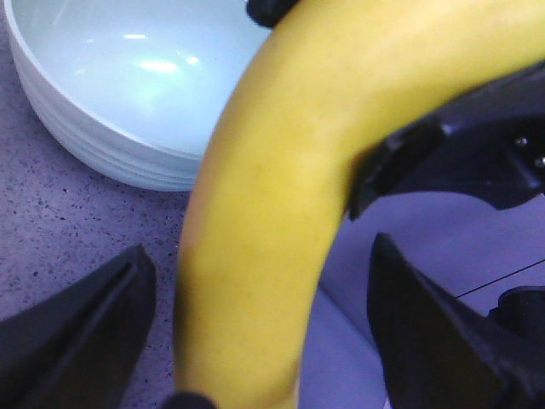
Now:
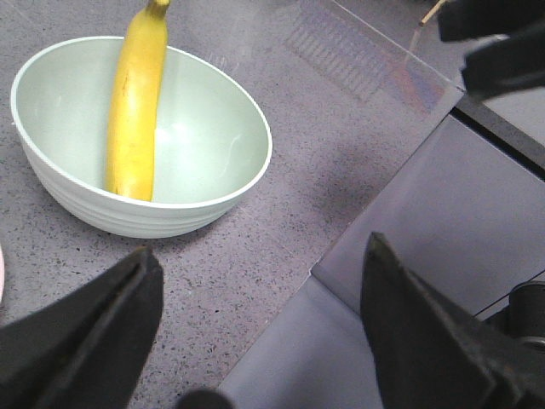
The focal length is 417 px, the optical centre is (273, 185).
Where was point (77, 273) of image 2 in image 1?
[62, 219]
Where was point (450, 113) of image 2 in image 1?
hidden
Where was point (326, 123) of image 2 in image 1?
hidden
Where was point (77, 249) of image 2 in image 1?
[64, 190]
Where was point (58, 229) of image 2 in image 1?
[42, 163]
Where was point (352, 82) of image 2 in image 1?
hidden
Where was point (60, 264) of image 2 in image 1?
[41, 205]
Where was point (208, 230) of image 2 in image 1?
hidden
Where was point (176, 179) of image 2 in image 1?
[184, 126]
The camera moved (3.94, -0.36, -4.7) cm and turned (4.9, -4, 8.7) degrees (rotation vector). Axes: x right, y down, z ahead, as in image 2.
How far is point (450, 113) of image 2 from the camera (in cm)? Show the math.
Match in image 1: hidden, so can't triangulate
Depth ≈ 92.8 cm
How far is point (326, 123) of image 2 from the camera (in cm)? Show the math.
Match in image 1: hidden, so can't triangulate
Depth ≈ 59.8 cm
